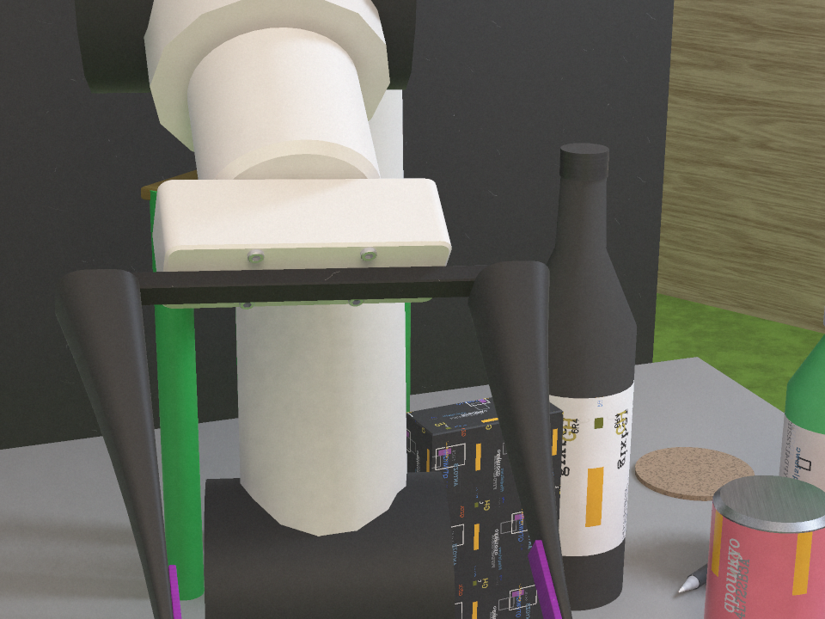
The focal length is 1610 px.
From the camera's point of view, is the spot at pixel (186, 599) or the coaster at (689, 472) farther away?
Answer: coaster at (689, 472)
Please tell me the depth of the spot at pixel (192, 370) as seen from the camera. Give it in centimeters. Number only.
Answer: 101.9
How far is the spot at pixel (514, 616) from me, looking through this camera? Give it in centimeters. Number only.
Answer: 96.4
In terms of distance from the camera, does the spot at pixel (557, 354) exceed the spot at pixel (380, 489)?
Answer: Yep
Out of the bottle at (589, 382) and the spot at pixel (778, 456), which one is the farther away?
Answer: spot at pixel (778, 456)
Checking: how far is the spot at pixel (821, 616) from my camera right now? Give it in centimeters. Number only.
Answer: 96.2
